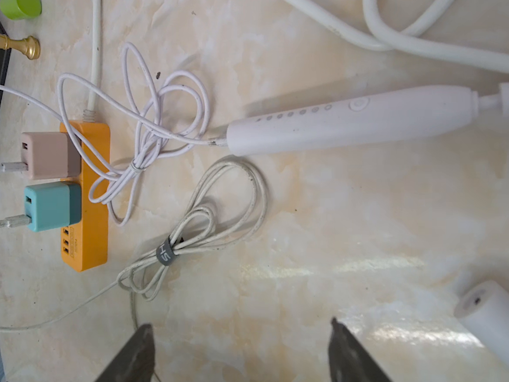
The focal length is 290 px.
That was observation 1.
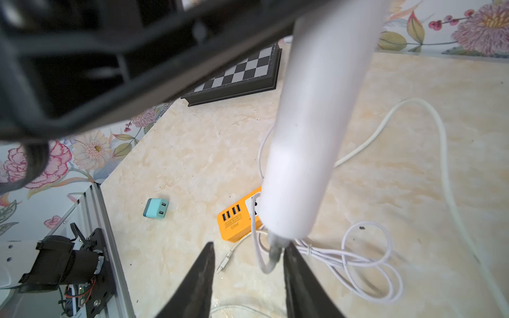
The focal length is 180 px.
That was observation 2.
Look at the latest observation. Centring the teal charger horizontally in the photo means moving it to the right.
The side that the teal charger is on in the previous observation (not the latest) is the left.
